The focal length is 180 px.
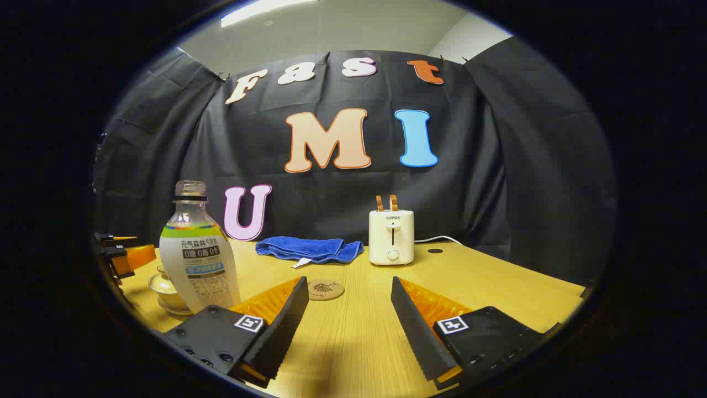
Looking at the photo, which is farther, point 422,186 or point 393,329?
point 422,186

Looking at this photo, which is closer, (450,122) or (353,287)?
(353,287)

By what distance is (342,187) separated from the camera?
0.68 metres

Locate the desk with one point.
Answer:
[497,287]

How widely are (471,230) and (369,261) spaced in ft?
1.69

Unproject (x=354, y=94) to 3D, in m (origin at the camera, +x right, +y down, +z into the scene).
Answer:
(0.000, -0.565, 0.672)

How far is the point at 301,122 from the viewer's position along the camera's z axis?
690 millimetres

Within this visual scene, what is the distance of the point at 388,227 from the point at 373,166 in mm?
339

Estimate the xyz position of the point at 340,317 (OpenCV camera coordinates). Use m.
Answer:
(-0.022, 0.195, 0.215)

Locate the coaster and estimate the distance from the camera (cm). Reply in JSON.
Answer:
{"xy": [325, 289], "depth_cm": 30.5}

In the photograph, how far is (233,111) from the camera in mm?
693

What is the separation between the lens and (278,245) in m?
0.56

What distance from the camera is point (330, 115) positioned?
2.244 feet

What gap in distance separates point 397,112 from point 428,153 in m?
0.24

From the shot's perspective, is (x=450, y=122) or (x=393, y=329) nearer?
(x=393, y=329)

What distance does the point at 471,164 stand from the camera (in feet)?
2.10

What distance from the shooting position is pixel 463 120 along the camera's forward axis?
618 millimetres

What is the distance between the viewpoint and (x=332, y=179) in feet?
2.25

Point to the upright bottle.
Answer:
(199, 260)

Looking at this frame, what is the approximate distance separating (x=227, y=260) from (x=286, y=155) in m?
0.71
